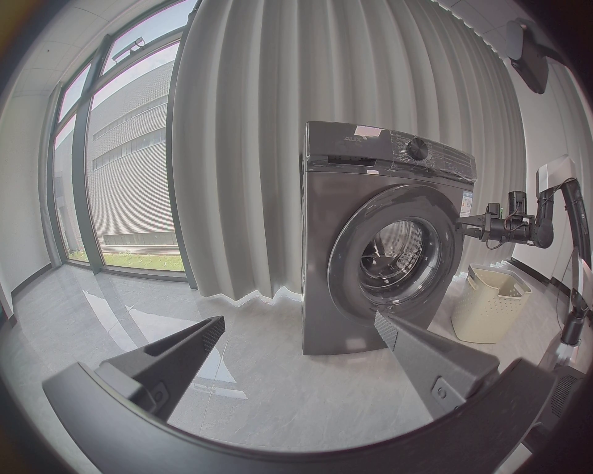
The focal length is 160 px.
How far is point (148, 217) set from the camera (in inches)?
39.22

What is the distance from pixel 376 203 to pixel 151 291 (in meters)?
1.494

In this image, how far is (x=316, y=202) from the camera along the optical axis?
0.385 m

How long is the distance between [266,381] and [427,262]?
2.434ft

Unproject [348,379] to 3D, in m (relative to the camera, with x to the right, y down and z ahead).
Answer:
(0.209, 0.558, 0.480)

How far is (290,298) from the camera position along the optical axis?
98.8cm

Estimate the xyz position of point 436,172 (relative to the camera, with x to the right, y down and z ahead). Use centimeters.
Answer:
(39.5, -18.3, 33.8)

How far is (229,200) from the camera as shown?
2.484ft

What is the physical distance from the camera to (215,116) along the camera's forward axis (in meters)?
0.588

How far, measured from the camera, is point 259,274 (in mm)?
922

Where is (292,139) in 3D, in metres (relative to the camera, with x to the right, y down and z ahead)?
(-0.010, -0.456, 0.678)

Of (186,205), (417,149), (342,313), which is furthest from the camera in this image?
(186,205)

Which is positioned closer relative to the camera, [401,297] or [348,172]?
[348,172]

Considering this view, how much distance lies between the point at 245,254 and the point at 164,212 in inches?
29.59

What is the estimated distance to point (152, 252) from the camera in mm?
1139

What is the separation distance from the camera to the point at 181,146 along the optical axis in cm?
64.1

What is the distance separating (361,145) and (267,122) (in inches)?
20.99

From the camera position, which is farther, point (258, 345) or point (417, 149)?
point (258, 345)

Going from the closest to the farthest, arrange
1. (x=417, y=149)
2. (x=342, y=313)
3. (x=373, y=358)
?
(x=417, y=149) → (x=342, y=313) → (x=373, y=358)

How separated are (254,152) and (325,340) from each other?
85.8 cm

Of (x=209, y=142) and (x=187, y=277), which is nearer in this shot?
(x=209, y=142)

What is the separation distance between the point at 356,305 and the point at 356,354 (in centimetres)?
34.4

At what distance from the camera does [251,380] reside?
0.482 meters
